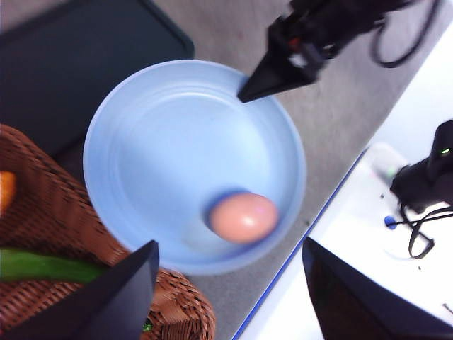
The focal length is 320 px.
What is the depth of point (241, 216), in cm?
26.8
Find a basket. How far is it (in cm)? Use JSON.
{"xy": [51, 217], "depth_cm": 33.3}
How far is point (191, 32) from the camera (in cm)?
47.9
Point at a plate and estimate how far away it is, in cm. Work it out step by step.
Pixel: (173, 143)
Endpoints: (94, 115), (296, 217)
Size in the image = √((296 - 94)² + (217 - 115)²) = 226 px
Real size ≈ 19.2 cm
Depth = focal length · real size / size in the image = 320 · 19.2 / 226 = 27.2 cm
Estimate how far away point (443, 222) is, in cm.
47.2
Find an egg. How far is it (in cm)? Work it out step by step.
Pixel: (244, 217)
Endpoints: (209, 218), (277, 218)
Size in the image = 277 - 209 = 68 px
Real size ≈ 6.0 cm
Depth = focal length · real size / size in the image = 320 · 6.0 / 68 = 28.2 cm
